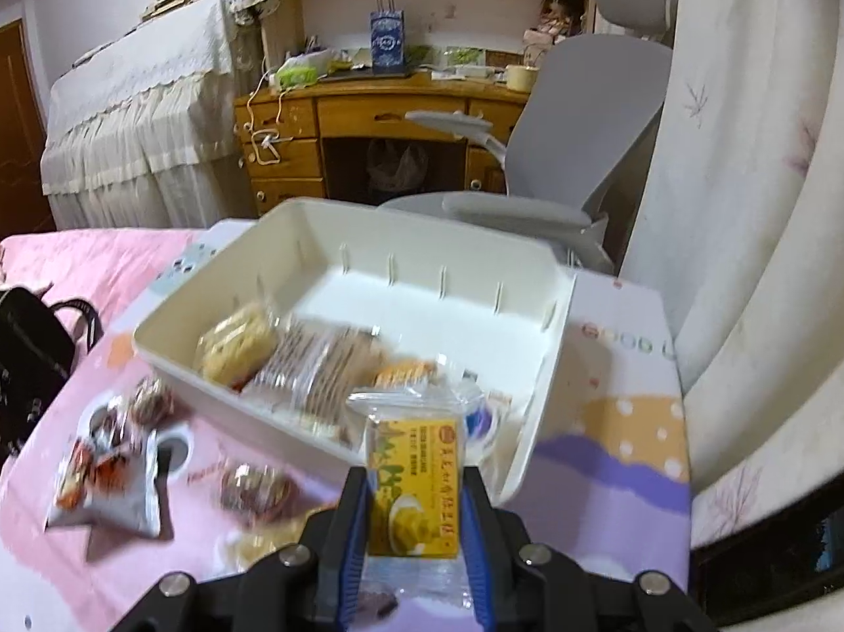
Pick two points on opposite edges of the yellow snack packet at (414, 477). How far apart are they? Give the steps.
Physical size ≈ 4.0 cm
Edges: (414, 418), (414, 556)
Size in the image = 556 - 418 = 138 px
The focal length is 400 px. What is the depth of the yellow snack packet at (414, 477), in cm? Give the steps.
Depth = focal length × physical size / size in the image = 400 × 4.0 / 138 = 11.6 cm
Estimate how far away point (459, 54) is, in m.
1.22
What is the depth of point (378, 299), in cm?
41.7
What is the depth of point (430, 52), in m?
1.24
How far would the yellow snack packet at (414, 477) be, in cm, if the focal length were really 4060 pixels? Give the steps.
Depth = focal length × physical size / size in the image = 4060 × 4.0 / 138 = 117.7 cm
